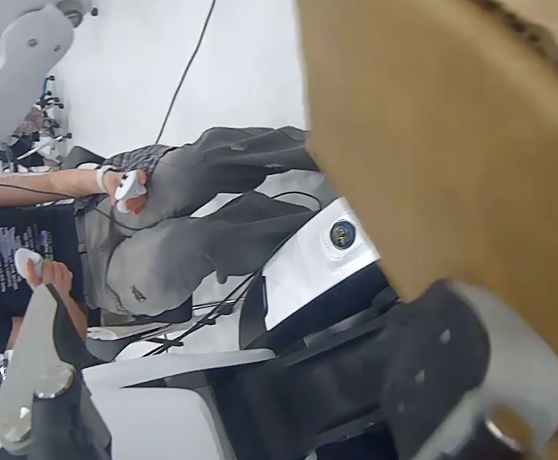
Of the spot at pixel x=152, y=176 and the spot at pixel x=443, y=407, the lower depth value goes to the spot at pixel x=443, y=407.
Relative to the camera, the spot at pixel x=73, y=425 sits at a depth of 7 cm.
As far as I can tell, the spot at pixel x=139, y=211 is 81 cm from the camera.
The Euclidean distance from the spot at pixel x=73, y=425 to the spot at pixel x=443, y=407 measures 8 cm.
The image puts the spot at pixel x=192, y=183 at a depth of 78 cm.
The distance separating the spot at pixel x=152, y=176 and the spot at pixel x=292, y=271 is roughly 37 cm.
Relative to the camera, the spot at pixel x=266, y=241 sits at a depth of 75 cm.
